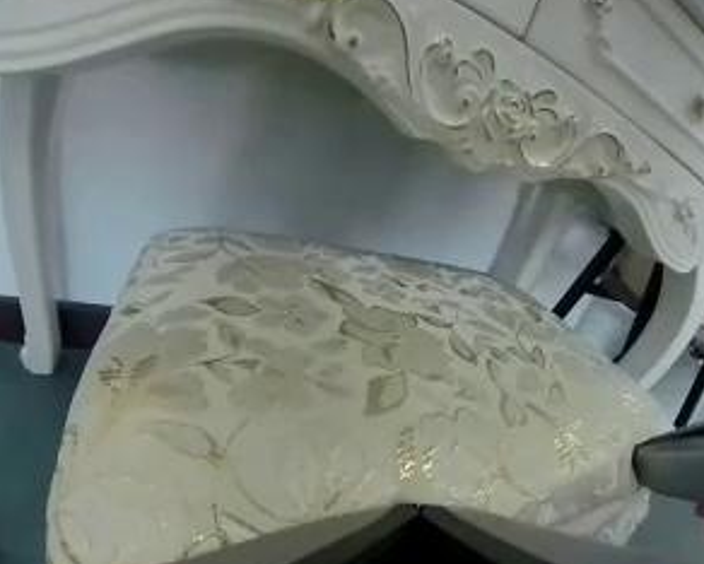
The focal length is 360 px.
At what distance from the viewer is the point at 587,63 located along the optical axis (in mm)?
217

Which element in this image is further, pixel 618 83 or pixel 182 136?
pixel 182 136

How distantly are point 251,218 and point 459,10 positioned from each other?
1.853 feet

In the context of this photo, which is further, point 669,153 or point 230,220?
point 230,220

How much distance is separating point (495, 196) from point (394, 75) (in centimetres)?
65.2

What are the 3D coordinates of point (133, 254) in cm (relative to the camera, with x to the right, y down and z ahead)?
(-42.1, -6.0, 68.0)

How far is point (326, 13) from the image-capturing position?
0.571ft

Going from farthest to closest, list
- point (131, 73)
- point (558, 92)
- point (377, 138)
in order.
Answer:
point (377, 138) > point (131, 73) > point (558, 92)

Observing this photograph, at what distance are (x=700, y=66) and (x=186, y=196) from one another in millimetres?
732

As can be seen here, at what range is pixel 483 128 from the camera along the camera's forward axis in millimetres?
223

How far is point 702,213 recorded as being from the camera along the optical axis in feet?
0.95

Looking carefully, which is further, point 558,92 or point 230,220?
point 230,220

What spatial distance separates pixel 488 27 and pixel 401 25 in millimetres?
59

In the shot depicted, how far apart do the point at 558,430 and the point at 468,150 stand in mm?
181

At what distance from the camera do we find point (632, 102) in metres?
0.23

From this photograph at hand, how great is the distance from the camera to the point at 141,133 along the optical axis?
1.868ft

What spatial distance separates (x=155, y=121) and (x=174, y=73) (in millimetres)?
82

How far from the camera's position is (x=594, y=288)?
709 mm

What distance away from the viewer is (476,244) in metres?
0.84

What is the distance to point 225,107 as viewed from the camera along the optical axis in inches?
22.86

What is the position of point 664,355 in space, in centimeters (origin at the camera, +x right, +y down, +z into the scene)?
(48.4, 10.4, 43.7)

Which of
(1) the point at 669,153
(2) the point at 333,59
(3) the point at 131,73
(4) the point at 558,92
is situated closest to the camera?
(2) the point at 333,59

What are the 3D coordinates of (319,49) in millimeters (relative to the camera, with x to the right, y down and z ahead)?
(-20, -124, 184)
